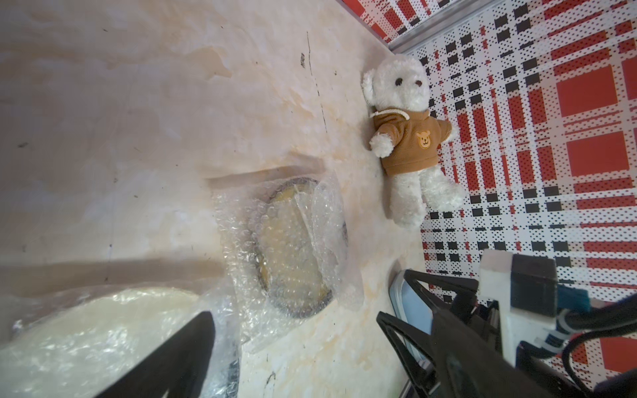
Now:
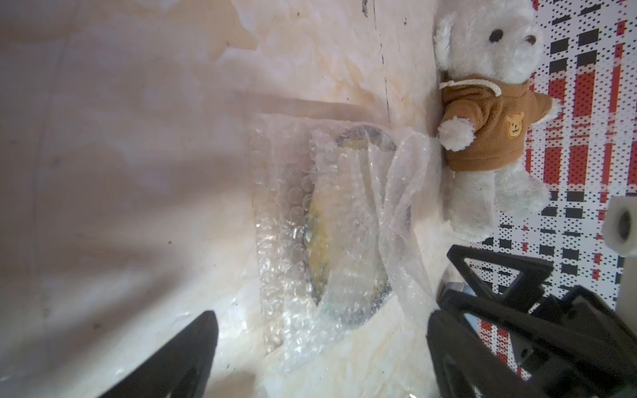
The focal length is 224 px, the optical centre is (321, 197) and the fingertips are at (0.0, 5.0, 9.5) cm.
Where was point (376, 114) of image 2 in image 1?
[315, 127]
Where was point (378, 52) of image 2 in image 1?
[314, 88]
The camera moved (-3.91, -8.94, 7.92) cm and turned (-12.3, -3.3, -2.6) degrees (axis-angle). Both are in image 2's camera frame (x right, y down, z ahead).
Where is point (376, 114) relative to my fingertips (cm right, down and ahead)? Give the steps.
Same point in image 1: (315, 127)
Lens distortion: small
Without the rotation = (315, 127) rotated by (12.3, 3.3, 2.6) degrees = (333, 69)
Shift in y = 69 - 114 = -45 px
Pixels from centre = 69 - 197 = -128 px
Depth = (focal length * move down - pixels from centre * move ahead) / shift = (224 * (-8.94) - (-128) * 7.92) / (-45) = (-2002.56 - (-1013.76)) / (-45) = -988.8 / (-45) = 22.0 cm
Right of the camera: about 5.3 cm
Down from the camera: about -7.6 cm
From the fingertips = (right, down, depth) - fingertips = (5.3, -7.6, 22.0) - (0.0, 5.0, 9.5) = (5.3, -12.6, 12.5) cm
Would closing now pinch that exact spot? no
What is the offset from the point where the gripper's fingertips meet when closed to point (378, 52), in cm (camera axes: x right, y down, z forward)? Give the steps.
Same point in image 1: (314, 88)
Lens distortion: small
Without the rotation = (314, 88) rotated by (12.3, 3.3, 2.6) degrees = (334, 20)
Shift in x = 334 - 378 = -44 px
Pixels from centre = 334 - 321 = 13 px
Depth = (focal length * move right - pixels from centre * move ahead) / shift = (224 * (-3.91) - 13 * 7.92) / (-44) = (-875.84 - 102.96) / (-44) = -978.8 / (-44) = 22.2 cm
Right of the camera: about 5.6 cm
Down from the camera: about -13.4 cm
From the fingertips = (right, down, depth) - fingertips = (5.6, -13.4, 22.2) - (0.0, 5.0, 9.5) = (5.6, -18.4, 12.7) cm
Would closing now pinch that exact spot? no
